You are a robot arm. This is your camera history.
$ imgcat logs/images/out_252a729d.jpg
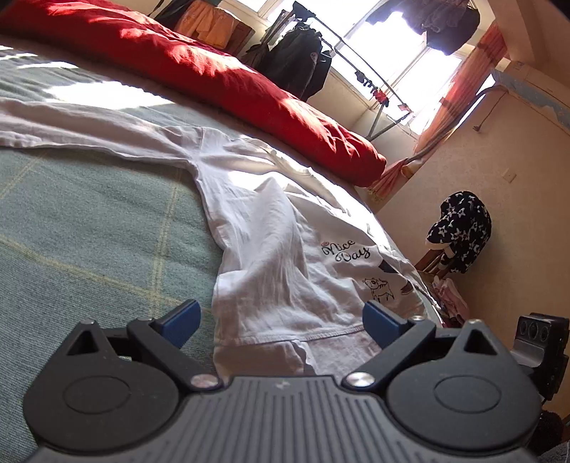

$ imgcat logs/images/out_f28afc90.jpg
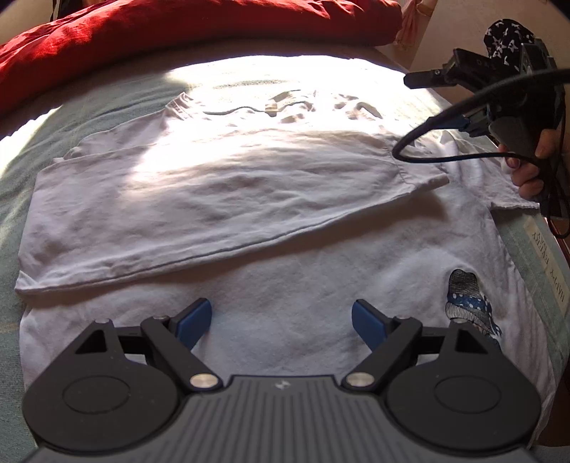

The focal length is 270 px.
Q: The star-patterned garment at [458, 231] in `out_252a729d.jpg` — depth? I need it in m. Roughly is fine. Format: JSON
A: {"value_m": 1.2}
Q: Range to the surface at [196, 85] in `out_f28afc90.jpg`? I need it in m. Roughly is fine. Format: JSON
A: {"value_m": 0.3}
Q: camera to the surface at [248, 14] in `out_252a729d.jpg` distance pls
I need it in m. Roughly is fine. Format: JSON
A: {"value_m": 1.6}
